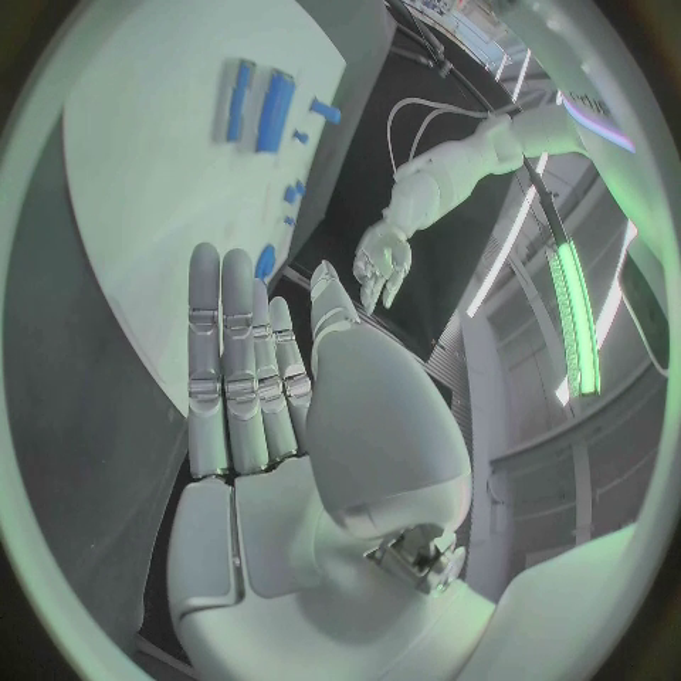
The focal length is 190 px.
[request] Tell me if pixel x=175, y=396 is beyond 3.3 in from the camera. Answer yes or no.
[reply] Yes
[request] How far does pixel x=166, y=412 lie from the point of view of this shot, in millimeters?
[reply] I'd say 208 mm.
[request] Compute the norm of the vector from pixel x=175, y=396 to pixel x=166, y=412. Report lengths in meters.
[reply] Just about 0.033 m.
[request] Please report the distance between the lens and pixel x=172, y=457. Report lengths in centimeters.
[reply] Estimated at 24.3 cm.
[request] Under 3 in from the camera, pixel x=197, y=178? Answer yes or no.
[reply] No
